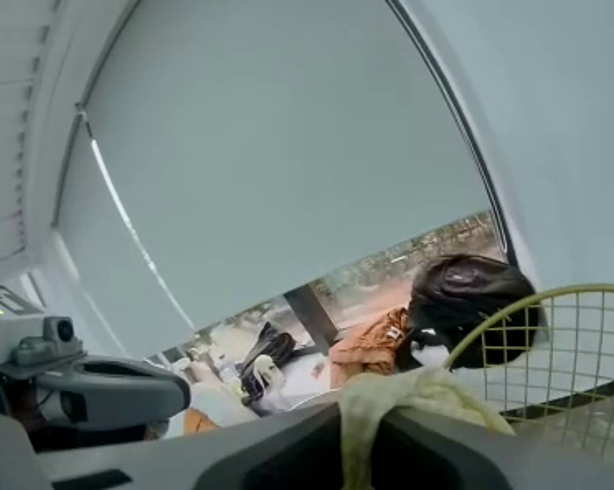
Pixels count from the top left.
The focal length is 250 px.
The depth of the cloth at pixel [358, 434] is 8.2 centimetres.
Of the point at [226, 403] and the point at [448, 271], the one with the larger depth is the point at [226, 403].
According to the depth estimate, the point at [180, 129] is 108.7 centimetres from the camera.
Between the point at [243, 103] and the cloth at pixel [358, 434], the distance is 106.0 centimetres.
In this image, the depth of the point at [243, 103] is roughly 91.1 centimetres.
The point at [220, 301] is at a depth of 131.5 centimetres.
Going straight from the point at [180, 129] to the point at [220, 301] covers 84.6 centimetres.
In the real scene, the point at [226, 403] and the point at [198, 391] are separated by 27.3 centimetres, point to point.
